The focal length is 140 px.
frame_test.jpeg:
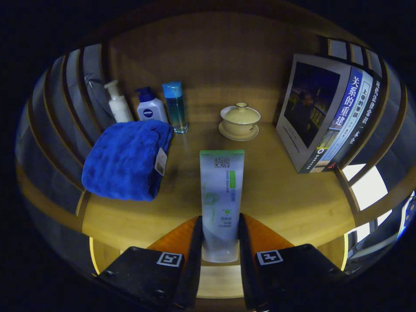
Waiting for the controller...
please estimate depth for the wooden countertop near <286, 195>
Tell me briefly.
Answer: Around 8.3 inches.
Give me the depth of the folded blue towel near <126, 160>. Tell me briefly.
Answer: Roughly 8.5 inches.
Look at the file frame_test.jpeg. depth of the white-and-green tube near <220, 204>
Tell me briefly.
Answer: 4.5 inches.
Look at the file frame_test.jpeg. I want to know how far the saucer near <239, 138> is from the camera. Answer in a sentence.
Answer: The saucer near <239, 138> sits about 11.9 inches away.
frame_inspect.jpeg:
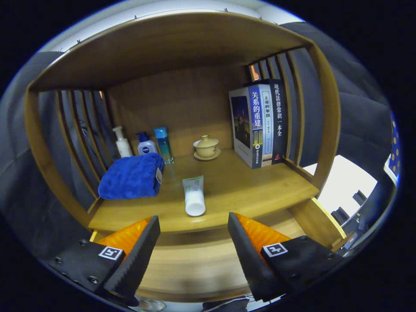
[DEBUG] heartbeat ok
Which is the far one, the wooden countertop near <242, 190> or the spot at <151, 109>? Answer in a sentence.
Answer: The spot at <151, 109>, it's more distant.
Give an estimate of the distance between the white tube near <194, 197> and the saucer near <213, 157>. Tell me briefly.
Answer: Roughly 9.1 inches in a straight line.
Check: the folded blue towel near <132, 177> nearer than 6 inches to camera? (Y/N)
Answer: N
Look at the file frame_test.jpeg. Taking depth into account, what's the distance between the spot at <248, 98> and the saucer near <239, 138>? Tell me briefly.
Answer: Around 5.0 inches, point to point.
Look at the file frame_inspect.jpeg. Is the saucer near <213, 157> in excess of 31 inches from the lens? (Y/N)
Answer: N
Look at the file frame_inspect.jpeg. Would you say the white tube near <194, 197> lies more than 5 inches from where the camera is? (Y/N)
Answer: Y
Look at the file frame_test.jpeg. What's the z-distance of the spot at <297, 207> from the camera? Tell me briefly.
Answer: Roughly 7.5 inches from the viewpoint.
